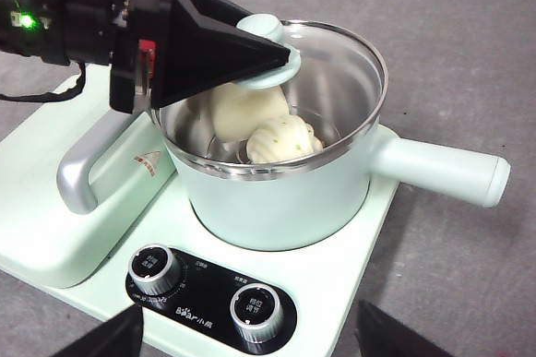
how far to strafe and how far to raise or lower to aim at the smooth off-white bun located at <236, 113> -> left by 0.9cm; up by 3.0cm
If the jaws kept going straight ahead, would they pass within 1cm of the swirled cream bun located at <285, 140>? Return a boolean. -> false
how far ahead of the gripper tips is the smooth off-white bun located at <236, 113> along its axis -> 22.6cm
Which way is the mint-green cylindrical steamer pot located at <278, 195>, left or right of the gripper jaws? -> right
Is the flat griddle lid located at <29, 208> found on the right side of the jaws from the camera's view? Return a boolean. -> false
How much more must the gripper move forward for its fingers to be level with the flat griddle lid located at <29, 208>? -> 20.7cm
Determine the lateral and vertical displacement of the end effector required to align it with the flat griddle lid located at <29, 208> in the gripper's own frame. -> left by 17.4cm; down by 4.2cm
